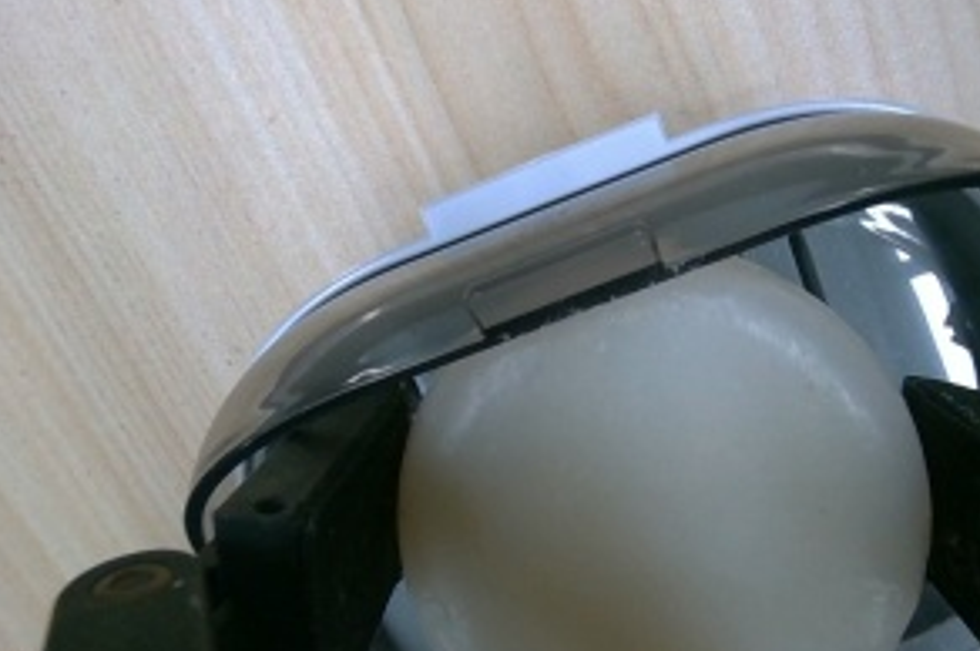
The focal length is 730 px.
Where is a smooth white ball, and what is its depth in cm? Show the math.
Pixel: (666, 505)
Endpoints: (429, 628), (917, 440)
Size in the image = sqrt((917 - 429)^2 + (628 - 440)^2) = 523 px
Physical size ≈ 5.9 cm
Distance = focal length * physical size / size in the image = 730 * 5.9 / 523 = 8.2 cm
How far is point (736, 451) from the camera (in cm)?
7.6
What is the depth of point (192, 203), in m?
0.14
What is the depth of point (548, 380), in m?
0.08
